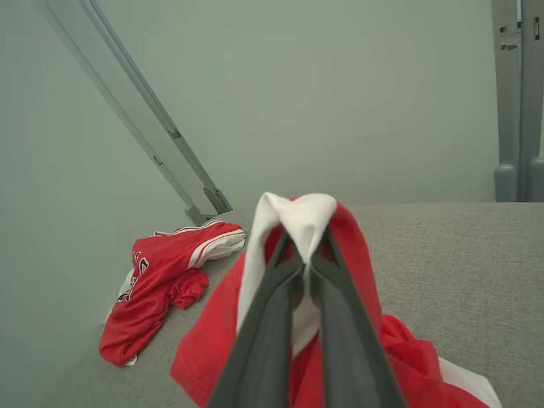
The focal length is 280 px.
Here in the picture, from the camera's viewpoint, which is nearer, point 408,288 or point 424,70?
point 408,288

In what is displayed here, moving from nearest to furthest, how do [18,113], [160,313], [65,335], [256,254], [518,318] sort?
[256,254] → [518,318] → [160,313] → [18,113] → [65,335]

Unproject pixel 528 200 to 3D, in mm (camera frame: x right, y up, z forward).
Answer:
(534, 8, 528)

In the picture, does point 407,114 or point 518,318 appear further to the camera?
point 407,114

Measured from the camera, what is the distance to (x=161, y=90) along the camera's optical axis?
36.73 inches

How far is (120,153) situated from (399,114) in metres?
0.821

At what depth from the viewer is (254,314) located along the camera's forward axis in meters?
0.067

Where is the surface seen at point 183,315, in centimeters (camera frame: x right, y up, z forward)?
(-12.1, -15.5, 40.1)

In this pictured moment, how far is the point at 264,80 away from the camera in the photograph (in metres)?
0.703

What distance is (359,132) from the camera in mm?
648

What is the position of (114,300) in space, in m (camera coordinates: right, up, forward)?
(-0.482, -0.297, 0.896)

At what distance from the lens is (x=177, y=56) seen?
31.70 inches

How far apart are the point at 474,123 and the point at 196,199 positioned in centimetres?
94.1

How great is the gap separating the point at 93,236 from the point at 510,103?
41.91 inches

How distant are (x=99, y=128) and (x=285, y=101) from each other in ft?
1.876

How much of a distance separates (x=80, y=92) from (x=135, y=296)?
71.2cm

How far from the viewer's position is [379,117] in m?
0.598

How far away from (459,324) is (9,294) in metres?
0.922

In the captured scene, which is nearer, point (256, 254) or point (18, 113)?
point (256, 254)

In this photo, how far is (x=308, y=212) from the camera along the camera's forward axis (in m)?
0.096

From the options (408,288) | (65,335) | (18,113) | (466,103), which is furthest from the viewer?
(65,335)

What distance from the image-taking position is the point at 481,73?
45.1 centimetres

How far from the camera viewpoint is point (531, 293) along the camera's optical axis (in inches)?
8.42
